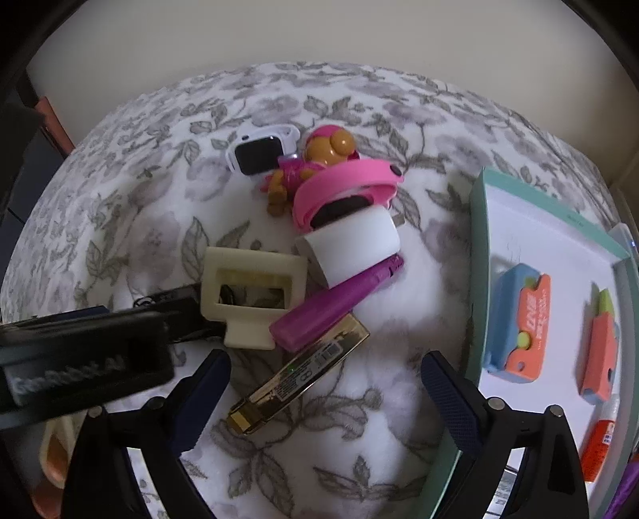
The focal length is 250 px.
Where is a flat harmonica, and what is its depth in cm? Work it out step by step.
Location: (298, 377)
Opposite edges: (287, 363), (307, 388)
Size in pixels = √((307 − 287)² + (388 − 363)²) = 32 px
Actual size ≈ 1.4 cm
Depth = focal length × actual size / size in pixels = 250 × 1.4 / 32 = 10.9 cm
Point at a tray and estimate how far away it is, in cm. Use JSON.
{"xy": [477, 280], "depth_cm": 12.0}
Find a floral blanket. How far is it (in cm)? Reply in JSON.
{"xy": [360, 459], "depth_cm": 10.2}
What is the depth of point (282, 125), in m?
0.178
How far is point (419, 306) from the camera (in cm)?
13.1
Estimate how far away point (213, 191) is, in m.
0.175
